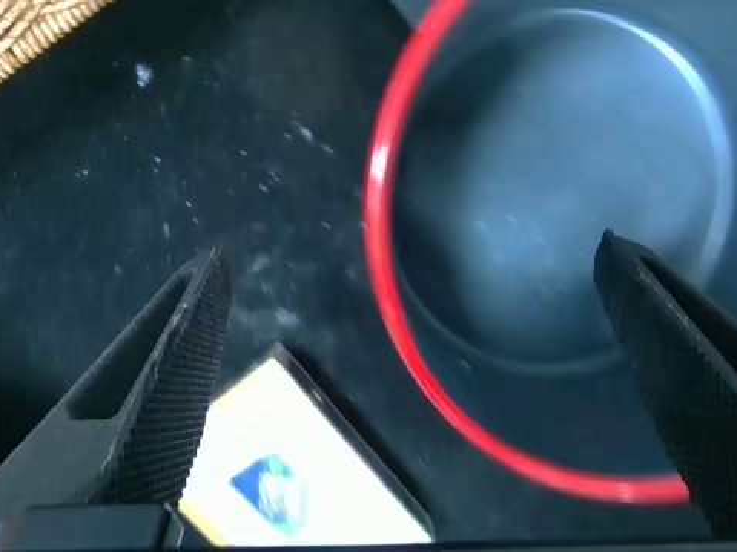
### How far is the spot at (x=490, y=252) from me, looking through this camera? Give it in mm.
180 millimeters.

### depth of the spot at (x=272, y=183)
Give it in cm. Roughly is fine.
17 centimeters.

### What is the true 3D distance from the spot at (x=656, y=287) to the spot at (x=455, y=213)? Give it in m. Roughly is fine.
0.09 meters.

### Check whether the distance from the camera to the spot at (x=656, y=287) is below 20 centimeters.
Yes.

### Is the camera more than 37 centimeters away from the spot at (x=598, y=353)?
No.

